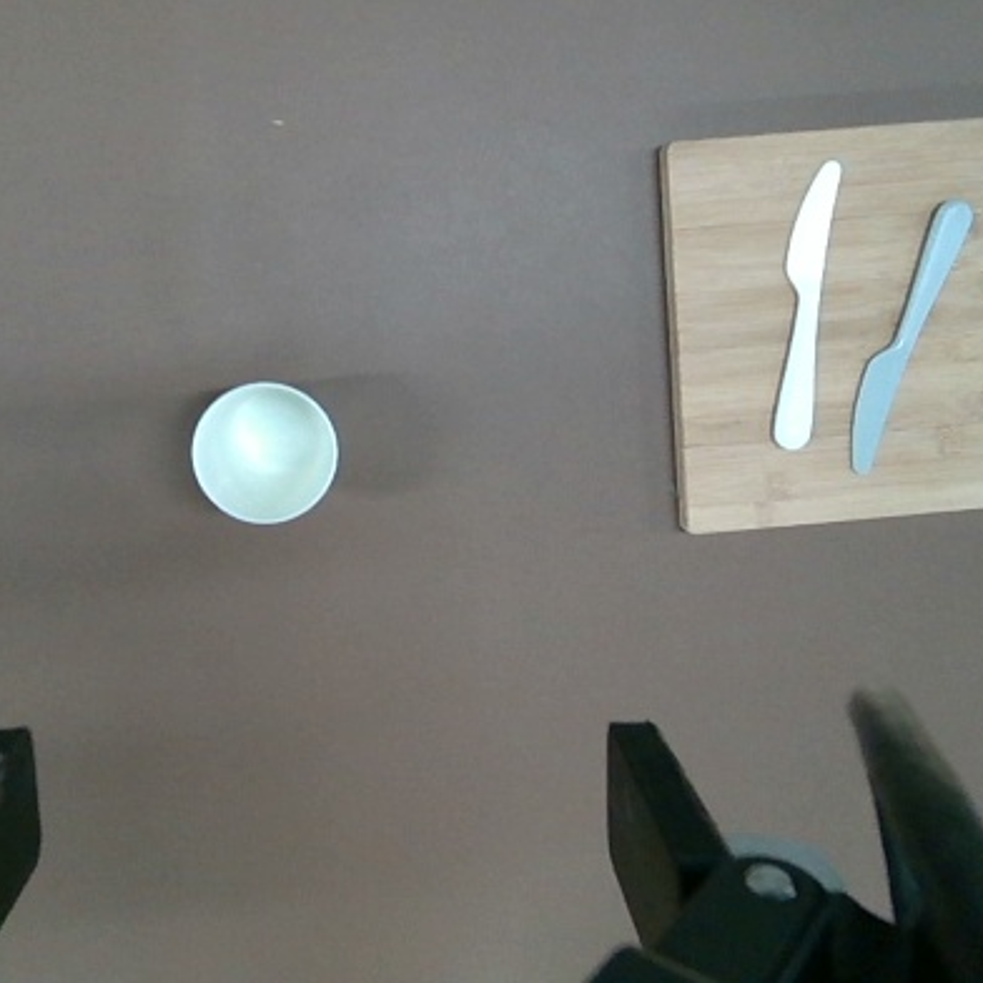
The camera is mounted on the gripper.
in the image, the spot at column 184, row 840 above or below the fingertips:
below
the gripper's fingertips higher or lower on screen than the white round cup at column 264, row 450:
lower
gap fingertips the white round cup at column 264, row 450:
0.44 m
